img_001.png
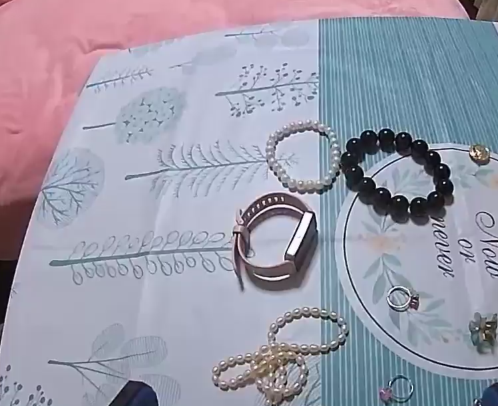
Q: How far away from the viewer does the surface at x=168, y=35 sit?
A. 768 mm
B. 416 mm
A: A
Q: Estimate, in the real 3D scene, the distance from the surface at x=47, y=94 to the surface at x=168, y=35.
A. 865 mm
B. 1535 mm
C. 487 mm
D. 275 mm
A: D
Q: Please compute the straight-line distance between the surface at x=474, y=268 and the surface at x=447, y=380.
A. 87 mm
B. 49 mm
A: A
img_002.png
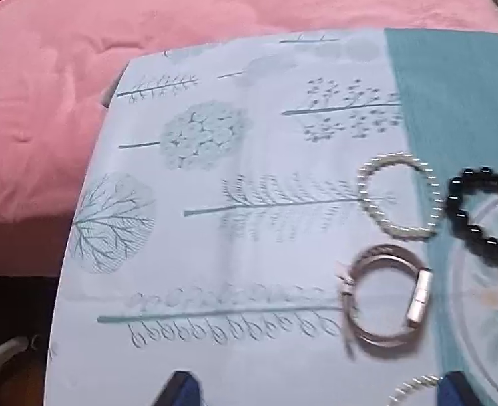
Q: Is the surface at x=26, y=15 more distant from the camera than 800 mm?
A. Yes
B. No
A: A
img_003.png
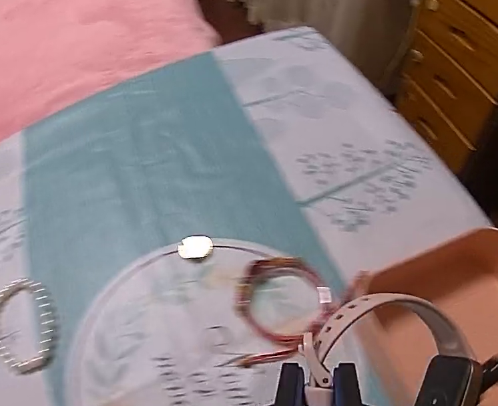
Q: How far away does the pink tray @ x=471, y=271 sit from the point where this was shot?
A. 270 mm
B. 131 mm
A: A
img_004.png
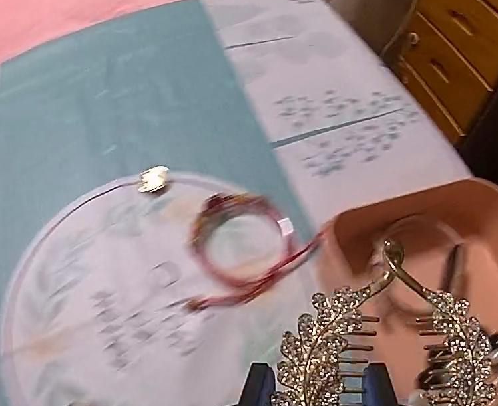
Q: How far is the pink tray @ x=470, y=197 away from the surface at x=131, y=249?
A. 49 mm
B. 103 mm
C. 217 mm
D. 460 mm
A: C
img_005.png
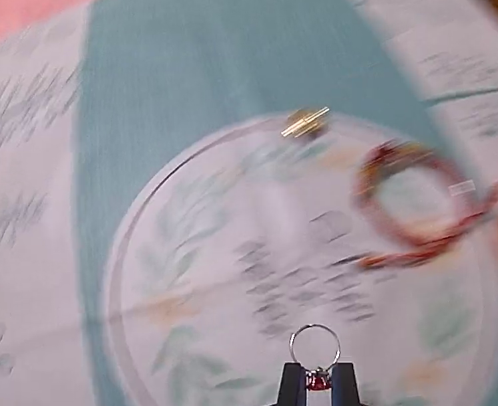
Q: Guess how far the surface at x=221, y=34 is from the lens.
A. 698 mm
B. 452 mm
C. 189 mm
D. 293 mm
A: D
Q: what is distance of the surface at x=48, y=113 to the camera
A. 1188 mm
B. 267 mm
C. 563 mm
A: B
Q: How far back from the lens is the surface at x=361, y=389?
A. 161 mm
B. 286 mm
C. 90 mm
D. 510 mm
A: A
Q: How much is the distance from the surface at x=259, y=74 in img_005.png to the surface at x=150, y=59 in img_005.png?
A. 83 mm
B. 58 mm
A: A
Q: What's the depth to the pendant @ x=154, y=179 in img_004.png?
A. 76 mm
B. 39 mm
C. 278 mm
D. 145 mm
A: C
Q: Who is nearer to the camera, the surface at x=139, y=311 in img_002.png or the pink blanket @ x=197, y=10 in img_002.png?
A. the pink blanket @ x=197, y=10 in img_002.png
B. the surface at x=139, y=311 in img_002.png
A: B
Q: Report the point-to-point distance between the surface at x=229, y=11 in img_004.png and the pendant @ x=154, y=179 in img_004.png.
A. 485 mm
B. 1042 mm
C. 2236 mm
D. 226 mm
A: D
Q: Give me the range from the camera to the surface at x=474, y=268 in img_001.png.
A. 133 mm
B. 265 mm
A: B
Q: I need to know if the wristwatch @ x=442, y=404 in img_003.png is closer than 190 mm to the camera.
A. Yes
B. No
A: A
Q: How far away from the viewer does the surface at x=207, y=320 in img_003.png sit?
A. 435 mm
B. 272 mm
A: B
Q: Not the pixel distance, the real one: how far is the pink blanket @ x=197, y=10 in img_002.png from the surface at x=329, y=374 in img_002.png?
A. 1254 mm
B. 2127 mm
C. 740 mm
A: C
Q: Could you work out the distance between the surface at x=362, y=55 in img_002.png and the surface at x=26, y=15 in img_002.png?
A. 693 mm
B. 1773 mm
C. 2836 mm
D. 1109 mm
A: D
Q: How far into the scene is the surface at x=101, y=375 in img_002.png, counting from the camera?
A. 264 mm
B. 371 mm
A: A
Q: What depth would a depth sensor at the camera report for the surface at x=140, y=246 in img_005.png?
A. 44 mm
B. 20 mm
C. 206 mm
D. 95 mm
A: C
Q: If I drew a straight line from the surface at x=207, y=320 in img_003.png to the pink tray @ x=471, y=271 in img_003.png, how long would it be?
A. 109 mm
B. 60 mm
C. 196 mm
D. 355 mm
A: C
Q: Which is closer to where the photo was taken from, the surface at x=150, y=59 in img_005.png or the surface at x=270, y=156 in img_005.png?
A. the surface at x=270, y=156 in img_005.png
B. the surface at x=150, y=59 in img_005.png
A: A
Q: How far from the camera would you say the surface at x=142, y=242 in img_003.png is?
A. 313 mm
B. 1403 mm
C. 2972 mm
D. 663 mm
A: A
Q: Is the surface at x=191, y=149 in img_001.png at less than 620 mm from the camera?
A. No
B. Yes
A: B
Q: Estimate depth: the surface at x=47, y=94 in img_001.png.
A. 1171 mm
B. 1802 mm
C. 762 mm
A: C
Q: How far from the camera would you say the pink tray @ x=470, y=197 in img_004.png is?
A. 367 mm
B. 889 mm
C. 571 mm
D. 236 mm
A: D
